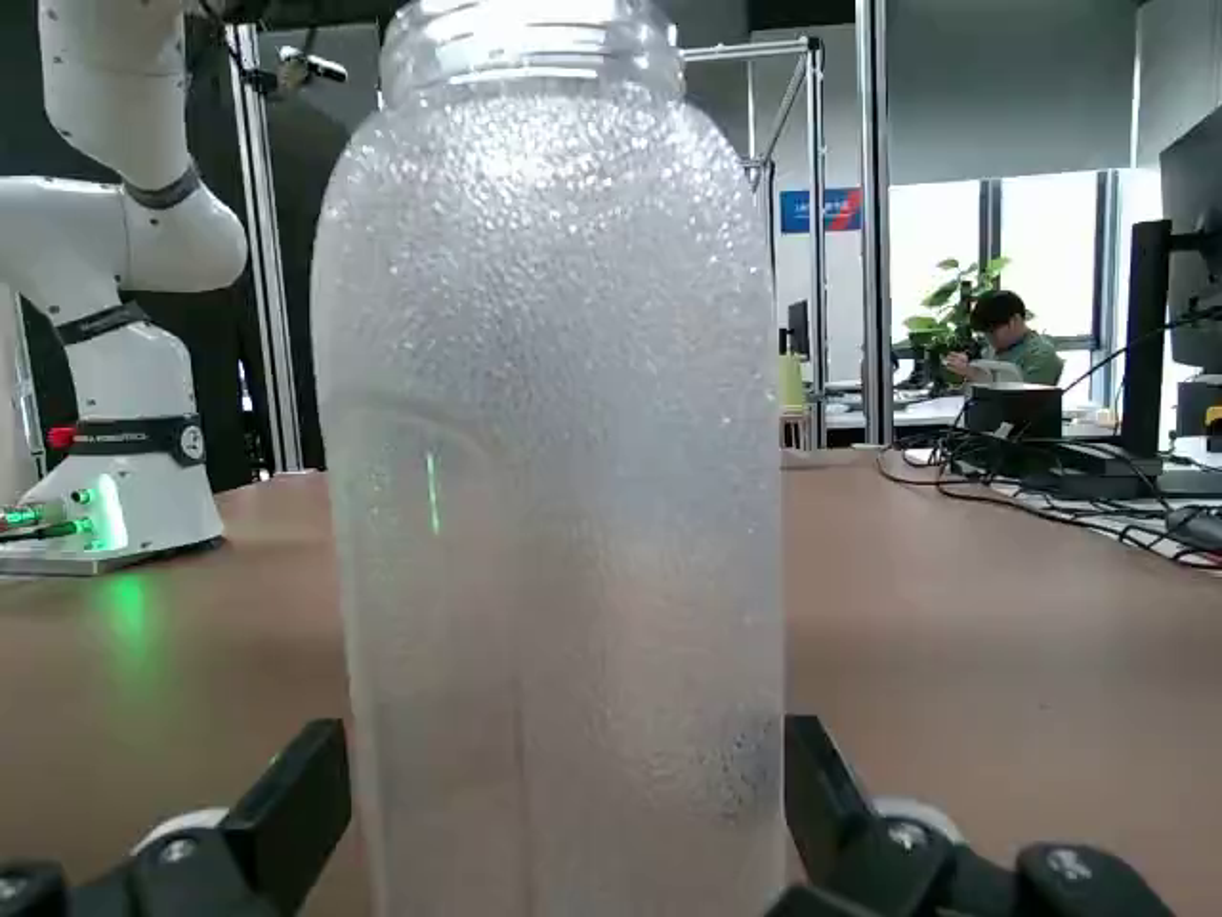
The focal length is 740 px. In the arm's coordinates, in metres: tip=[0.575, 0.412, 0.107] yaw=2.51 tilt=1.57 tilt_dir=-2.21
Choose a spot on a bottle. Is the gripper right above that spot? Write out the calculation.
Bottle: at (545, 325)
Where the gripper would land: below the picture
Gap right in the picture: about 0.001 m
Gap up in the picture: about -0.032 m (as if seen from straight overhead; perspective puts the point's pixel above the landing spot)
Picture right, in the arm's axes = (cos(yaw), sin(yaw)) = (cos(2.51), sin(2.51)) = (-0.807, 0.590)
Picture up, in the arm's axes = (-sin(yaw), cos(yaw)) = (-0.590, -0.807)
Move = gap right * picture right + gap up * picture up = 0.001 * (-0.807, 0.590) + (-0.032) * (-0.590, -0.807) = (0.018, 0.026) m
Target = tip + move = (0.575, 0.412) + (0.018, 0.026) = (0.593, 0.438) m
Length of the move = sqrt(0.018^2 + 0.026^2) = 0.032 m
Lined up (within 0.02 m)? 0.032 >= 0.02, so no
